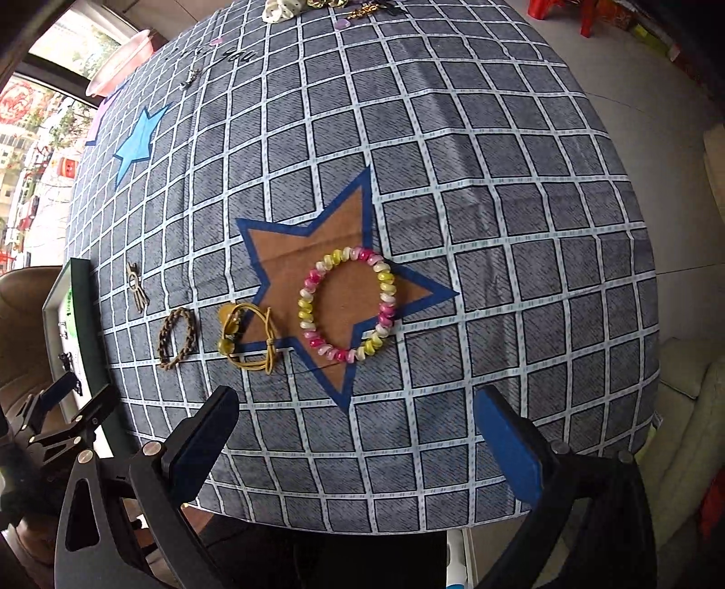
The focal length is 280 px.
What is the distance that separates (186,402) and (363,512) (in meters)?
0.289

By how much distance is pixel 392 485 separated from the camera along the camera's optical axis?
0.282m

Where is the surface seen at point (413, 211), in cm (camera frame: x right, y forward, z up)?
(5.8, 26.0, 9.8)

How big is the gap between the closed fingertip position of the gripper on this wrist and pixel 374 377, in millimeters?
154

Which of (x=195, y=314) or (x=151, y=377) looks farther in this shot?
(x=151, y=377)

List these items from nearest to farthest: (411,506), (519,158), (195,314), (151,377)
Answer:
(519,158) < (411,506) < (195,314) < (151,377)

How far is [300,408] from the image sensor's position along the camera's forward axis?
0.298 m

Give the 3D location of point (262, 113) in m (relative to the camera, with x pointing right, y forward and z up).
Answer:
(-0.127, 0.296, 0.269)

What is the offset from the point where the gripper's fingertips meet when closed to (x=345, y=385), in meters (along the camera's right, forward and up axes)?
(-0.011, 0.156, -0.043)

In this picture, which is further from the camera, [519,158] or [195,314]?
[195,314]

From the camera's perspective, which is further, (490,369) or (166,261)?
(166,261)

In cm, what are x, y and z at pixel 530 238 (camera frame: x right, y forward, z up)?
(18.0, 23.9, 7.3)

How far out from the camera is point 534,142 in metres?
0.229

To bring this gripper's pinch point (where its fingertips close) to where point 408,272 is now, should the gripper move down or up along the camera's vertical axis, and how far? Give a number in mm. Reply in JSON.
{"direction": "up", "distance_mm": 73}

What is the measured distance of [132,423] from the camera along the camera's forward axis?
0.383 metres

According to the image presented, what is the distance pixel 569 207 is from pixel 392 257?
21.4 cm

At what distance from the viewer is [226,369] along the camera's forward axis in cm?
31.8

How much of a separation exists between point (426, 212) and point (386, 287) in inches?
3.38

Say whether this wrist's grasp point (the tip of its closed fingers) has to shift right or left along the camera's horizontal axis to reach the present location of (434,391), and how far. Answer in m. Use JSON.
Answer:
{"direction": "right", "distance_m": 0.078}

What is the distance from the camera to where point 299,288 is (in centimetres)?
29.0

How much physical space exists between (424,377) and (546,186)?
0.814 feet

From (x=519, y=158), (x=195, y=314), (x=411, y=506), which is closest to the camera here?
(x=519, y=158)

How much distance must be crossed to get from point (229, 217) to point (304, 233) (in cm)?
11.0

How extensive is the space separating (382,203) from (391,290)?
0.090 metres

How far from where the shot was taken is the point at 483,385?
256 millimetres

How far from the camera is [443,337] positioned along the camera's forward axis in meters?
0.264

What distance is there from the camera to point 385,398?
27.7 centimetres
